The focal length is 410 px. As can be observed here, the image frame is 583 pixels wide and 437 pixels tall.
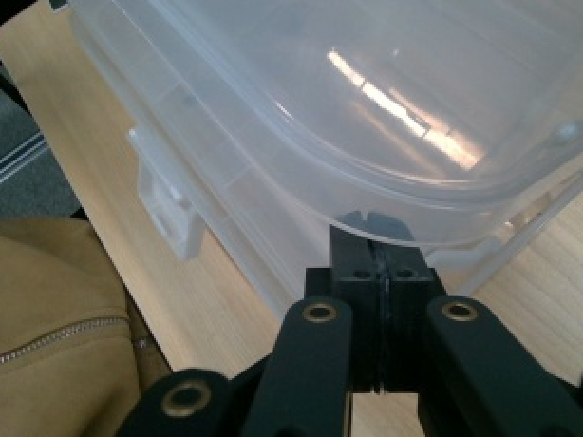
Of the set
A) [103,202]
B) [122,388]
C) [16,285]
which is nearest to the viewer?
[122,388]

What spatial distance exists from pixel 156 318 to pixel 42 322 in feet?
0.224

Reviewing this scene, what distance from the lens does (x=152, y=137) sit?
0.240 m

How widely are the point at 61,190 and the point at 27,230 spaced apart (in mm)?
975

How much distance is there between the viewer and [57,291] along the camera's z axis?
29.2 cm

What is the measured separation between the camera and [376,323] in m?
0.081

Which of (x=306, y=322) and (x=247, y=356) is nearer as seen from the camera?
(x=306, y=322)

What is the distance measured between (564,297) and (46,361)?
12.29 inches

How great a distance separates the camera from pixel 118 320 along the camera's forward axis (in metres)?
0.292

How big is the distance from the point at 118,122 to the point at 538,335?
381 millimetres

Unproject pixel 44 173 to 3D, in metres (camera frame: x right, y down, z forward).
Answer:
(-0.722, -0.132, 1.289)

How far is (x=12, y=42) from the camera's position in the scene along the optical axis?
488 mm

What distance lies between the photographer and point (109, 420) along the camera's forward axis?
0.255 metres

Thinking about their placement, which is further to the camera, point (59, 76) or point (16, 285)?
point (59, 76)

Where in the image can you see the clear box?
(386, 105)

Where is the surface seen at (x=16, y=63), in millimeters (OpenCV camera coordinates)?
(-294, -167, 472)

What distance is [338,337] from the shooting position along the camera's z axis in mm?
66

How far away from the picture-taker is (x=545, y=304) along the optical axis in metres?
0.237
